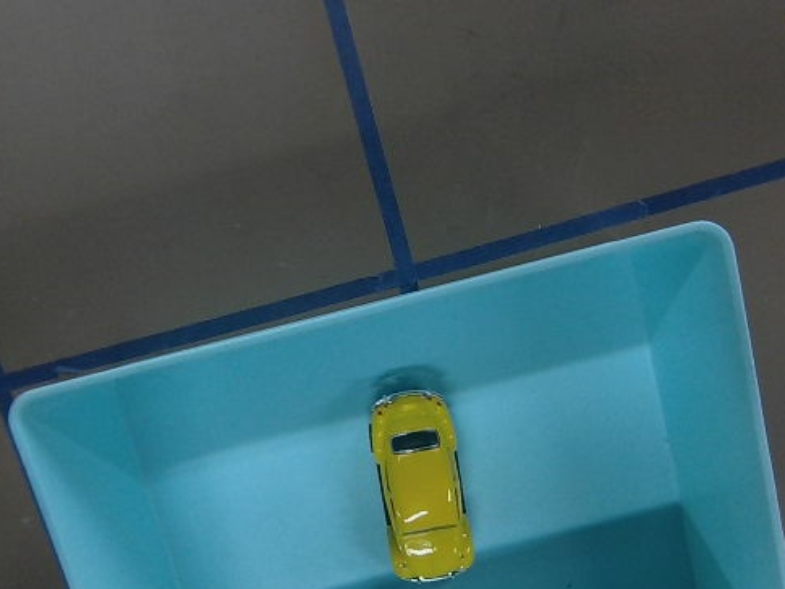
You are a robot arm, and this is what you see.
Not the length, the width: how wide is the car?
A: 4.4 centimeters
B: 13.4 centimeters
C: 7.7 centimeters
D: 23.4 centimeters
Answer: A
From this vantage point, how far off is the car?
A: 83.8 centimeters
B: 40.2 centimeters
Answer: B
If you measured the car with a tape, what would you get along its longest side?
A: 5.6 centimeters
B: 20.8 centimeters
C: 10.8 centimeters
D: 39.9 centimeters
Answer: C
